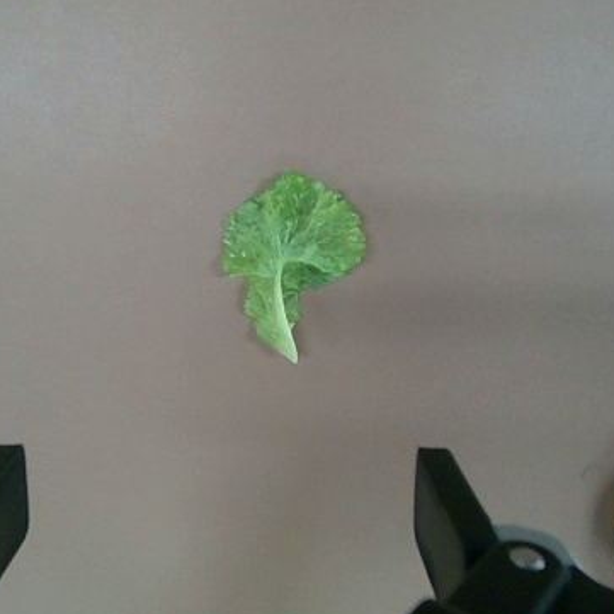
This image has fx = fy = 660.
Counting only the direction the gripper points, the lettuce is ahead of the jaw tips by 45cm.
Relative to where the gripper currently aims, the lettuce lies 4cm to the right and 2cm up.
